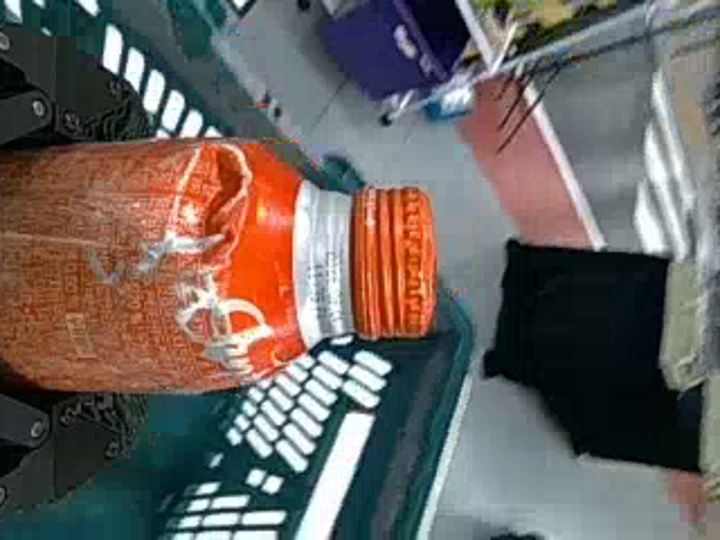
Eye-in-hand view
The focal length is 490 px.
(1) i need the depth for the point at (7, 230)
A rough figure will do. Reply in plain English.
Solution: Roughly 12 centimeters from the viewpoint.
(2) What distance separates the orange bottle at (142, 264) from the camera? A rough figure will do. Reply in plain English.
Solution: It's about 12 centimeters away.
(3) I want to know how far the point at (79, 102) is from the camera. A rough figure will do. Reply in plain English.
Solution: That's 14 centimeters.
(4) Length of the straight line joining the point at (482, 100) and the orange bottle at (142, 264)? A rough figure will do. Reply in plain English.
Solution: It's about 268 centimeters.
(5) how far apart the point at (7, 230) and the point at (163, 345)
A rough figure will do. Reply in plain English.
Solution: Around 5 centimeters.
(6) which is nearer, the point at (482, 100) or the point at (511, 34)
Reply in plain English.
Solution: The point at (511, 34) sits closer.
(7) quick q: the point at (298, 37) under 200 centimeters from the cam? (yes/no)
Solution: Yes
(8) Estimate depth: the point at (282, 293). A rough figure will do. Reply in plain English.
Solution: Estimated at 13 centimeters.
